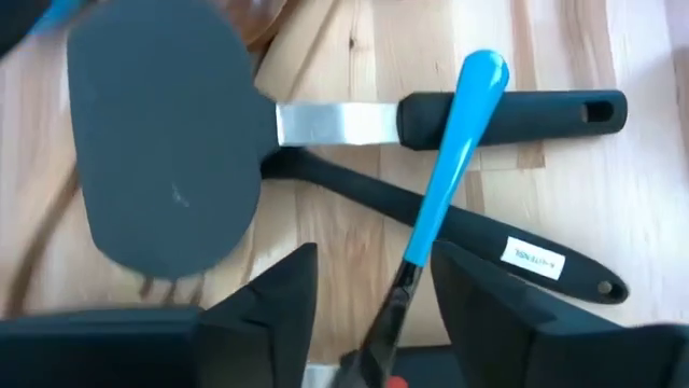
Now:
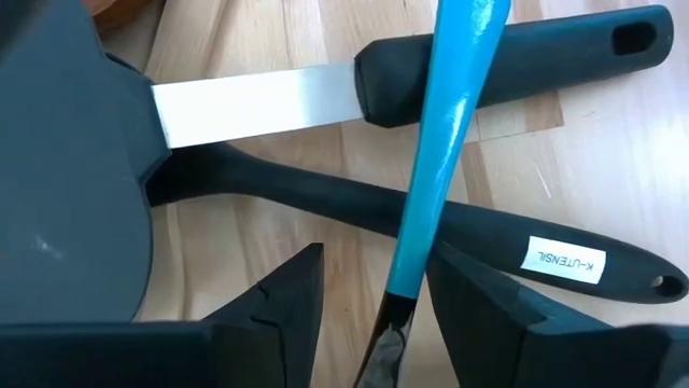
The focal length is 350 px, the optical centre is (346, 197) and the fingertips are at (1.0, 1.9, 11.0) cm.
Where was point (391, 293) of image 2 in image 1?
[405, 257]
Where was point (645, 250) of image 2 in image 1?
[596, 261]
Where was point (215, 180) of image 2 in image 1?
[291, 170]
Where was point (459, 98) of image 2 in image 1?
[467, 137]
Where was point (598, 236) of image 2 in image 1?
[561, 245]
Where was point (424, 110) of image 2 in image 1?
[442, 142]
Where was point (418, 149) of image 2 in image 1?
[434, 168]
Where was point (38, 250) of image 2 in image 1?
[173, 200]
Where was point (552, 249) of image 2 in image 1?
[525, 248]
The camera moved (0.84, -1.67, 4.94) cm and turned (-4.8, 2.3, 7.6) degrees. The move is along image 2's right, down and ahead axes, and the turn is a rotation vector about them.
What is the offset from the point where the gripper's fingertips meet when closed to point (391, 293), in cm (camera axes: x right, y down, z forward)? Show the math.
Match in image 1: (405, 257)
Lens distortion: small
Without the rotation = (405, 257) rotated by (4.8, -2.3, -7.6) degrees = (396, 220)
Parallax in y = 220 - 293 = -73 px
Pixels from centre = 220 - 197 = 23 px
Depth = (focal length × move down - pixels from centre × move ahead) / parallax = (350 × (-1.67) - 23 × 4.94) / (-73) = (-584.5 - 113.62) / (-73) = -698.12 / (-73) = 9.6 cm
Right of the camera = (x - centre x) × depth / focal length = (391 - 346) × 9.6 / 350 = 1.2 cm
Down from the camera = (y - centre y) × depth / focal length = (293 - 197) × 9.6 / 350 = 2.6 cm
From the fingertips = (right, down, depth) - fingertips = (1.2, 2.6, 9.6) - (1.0, 1.9, 11.0) = (0.2, 0.7, -1.4) cm
Between the fingers? yes
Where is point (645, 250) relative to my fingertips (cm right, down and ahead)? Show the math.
Match in image 1: (596, 261)
Lens distortion: small
Without the rotation = (596, 261) rotated by (4.8, -2.3, -7.6) degrees = (578, 198)
Parallax in x = 578 - 645 = -67 px
Pixels from centre = 578 - 346 = 232 px
Depth = (focal length × move right - pixels from centre × move ahead) / parallax = (350 × 0.84 - 232 × 4.94) / (-67) = (294 - 1146.08) / (-67) = -852.08 / (-67) = 12.7 cm
Right of the camera ≈ 11.0 cm
Down from the camera ≈ 2.0 cm
From the fingertips = (right, down, depth) - fingertips = (11.0, 2.0, 12.7) - (1.0, 1.9, 11.0) = (10.0, 0.1, 1.7) cm
Between the fingers? no
